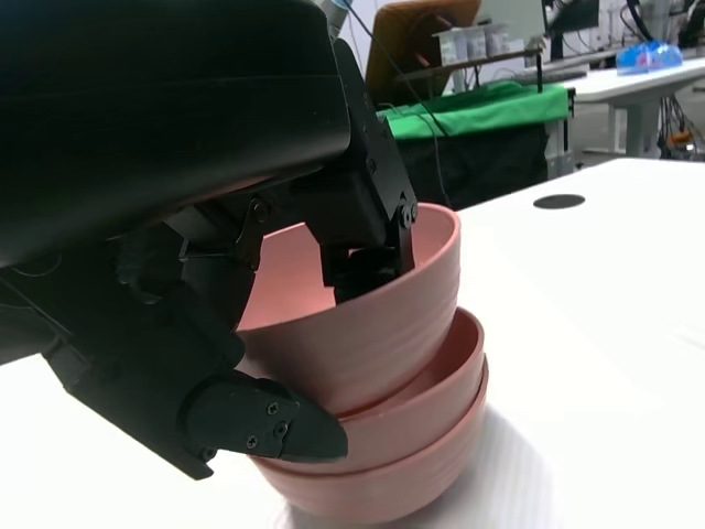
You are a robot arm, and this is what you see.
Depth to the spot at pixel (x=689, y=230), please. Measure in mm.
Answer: 406
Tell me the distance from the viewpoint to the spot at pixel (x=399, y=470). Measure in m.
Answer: 0.164
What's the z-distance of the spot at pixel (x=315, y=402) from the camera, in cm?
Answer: 13.9
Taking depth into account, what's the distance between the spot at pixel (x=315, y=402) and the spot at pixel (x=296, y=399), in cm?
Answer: 2.1
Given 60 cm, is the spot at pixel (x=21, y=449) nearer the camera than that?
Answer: Yep.
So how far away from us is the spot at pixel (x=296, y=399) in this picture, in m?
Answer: 0.119
